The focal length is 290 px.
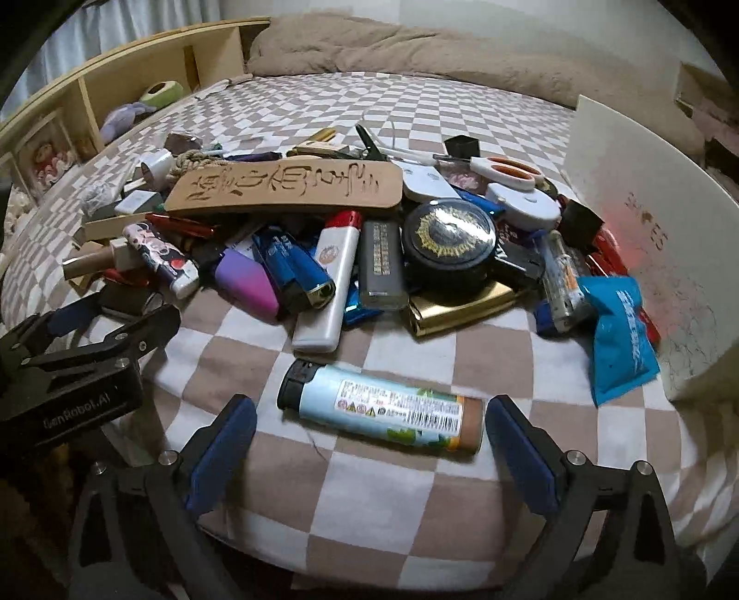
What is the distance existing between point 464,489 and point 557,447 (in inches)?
1.52

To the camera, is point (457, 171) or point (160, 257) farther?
point (457, 171)

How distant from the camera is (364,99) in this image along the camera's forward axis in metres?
0.440

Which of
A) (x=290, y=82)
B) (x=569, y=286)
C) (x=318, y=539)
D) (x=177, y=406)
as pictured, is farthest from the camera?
(x=290, y=82)

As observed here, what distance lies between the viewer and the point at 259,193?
15.3 cm

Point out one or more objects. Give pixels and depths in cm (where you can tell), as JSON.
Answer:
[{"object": "orange-handled scissors", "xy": [504, 171], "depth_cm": 19.2}, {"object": "pale blue lighter", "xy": [384, 411], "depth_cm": 10.0}, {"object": "white container wall", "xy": [647, 208]}]

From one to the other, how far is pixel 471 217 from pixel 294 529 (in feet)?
0.526

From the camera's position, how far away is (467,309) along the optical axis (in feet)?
0.434

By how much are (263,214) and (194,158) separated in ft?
0.395

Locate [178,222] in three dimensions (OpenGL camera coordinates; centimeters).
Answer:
(-13.3, 6.5, -15.5)

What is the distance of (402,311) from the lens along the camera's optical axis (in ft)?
0.453

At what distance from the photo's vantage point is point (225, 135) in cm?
34.9

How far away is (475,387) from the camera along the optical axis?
0.372ft

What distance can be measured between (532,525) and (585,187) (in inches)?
12.02

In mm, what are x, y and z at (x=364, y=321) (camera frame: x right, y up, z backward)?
(-4, -1, -137)

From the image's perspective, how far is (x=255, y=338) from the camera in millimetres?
129

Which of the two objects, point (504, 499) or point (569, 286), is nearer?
point (504, 499)

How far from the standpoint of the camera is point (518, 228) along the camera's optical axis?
0.574ft
